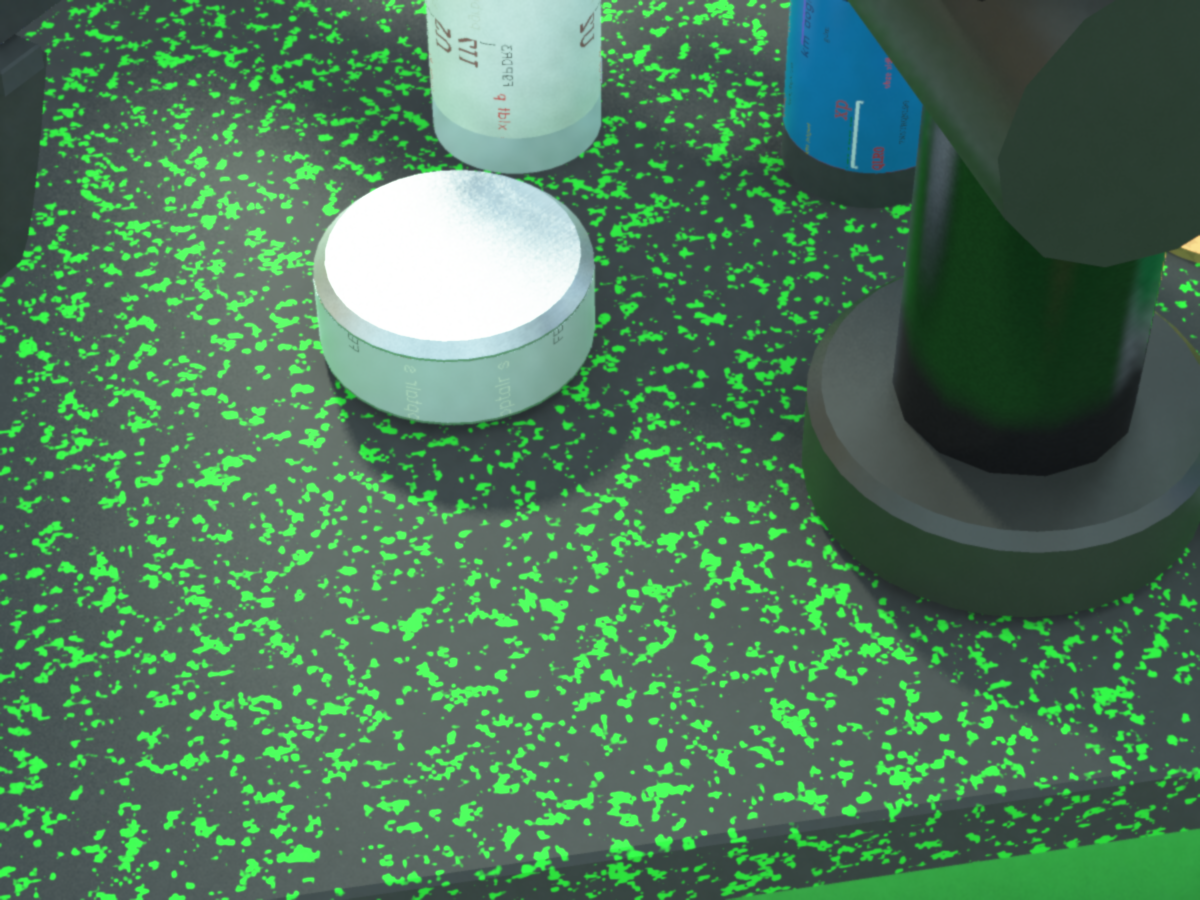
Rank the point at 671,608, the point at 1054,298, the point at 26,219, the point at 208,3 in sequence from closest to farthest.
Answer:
the point at 26,219, the point at 1054,298, the point at 671,608, the point at 208,3

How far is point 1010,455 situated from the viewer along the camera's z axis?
2.331ft

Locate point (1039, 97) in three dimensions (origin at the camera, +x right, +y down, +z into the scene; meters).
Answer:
(0.100, -0.080, 0.590)

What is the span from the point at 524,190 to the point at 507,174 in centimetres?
6.1

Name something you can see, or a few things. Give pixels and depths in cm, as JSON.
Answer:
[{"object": "can", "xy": [455, 297], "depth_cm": 76.6}]

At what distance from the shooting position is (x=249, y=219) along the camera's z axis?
2.771 feet

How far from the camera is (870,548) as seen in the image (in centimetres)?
72.7

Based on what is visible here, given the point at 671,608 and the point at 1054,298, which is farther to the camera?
the point at 671,608

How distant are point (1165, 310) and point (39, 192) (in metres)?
0.367

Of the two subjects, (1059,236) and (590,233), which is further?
(590,233)

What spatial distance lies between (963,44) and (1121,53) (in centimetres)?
3.9

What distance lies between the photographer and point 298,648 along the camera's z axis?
718 mm

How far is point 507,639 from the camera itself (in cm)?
72.0

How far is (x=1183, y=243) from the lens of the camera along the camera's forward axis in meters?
0.644

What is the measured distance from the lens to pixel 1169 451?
2.367 feet

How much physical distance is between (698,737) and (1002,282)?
0.479 feet

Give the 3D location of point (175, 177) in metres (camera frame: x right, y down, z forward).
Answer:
(-0.141, -0.091, 0.860)

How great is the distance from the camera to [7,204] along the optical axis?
20.38 inches
